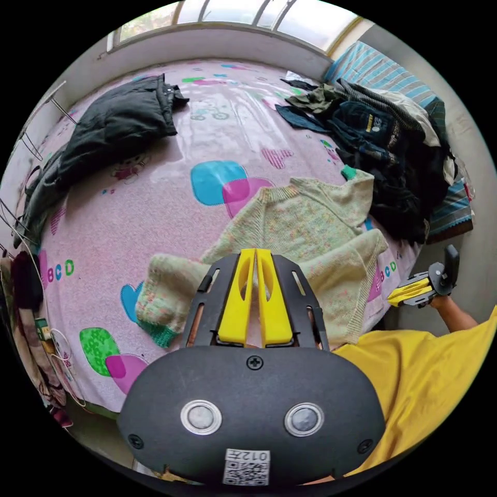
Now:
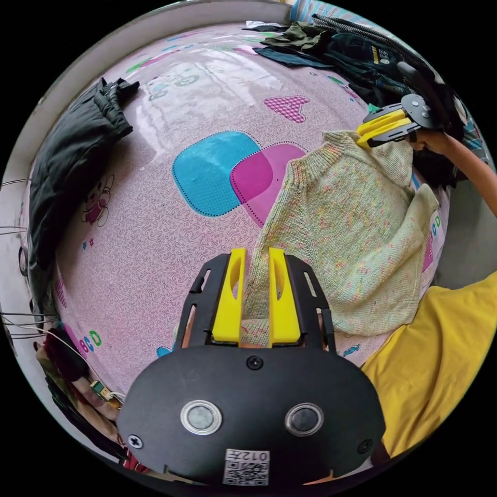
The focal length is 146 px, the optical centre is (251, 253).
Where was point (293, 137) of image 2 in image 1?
[270, 176]
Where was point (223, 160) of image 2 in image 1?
[222, 177]
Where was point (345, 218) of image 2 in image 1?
[289, 231]
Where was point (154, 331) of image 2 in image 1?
[129, 268]
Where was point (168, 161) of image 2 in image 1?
[190, 165]
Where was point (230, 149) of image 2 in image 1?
[229, 172]
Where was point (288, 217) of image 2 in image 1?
[250, 216]
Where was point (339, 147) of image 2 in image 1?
[299, 188]
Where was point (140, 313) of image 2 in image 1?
[125, 251]
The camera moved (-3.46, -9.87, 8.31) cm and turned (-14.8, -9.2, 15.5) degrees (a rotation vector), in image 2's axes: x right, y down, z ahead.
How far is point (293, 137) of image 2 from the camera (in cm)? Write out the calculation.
Match in image 1: (270, 176)
Lens distortion: too large to triangulate
Depth ≈ 18.3 cm
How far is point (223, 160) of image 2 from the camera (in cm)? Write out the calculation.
Match in image 1: (222, 177)
Lens distortion: too large to triangulate
Depth ≈ 17.9 cm
